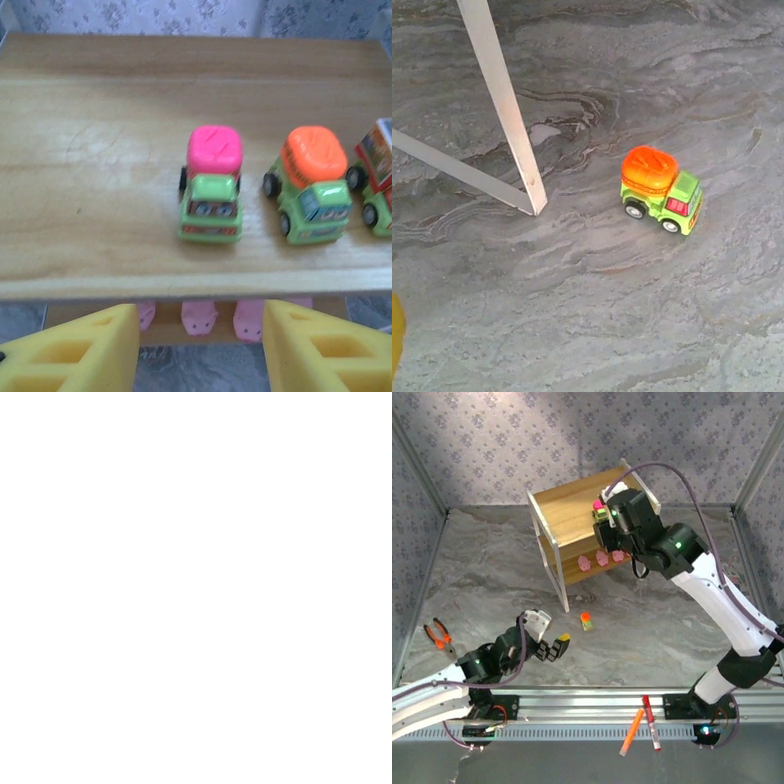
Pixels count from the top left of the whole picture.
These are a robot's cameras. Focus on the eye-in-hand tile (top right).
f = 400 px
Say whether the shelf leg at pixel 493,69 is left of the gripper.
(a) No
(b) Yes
b

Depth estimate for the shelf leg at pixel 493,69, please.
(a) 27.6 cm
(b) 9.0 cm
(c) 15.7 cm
c

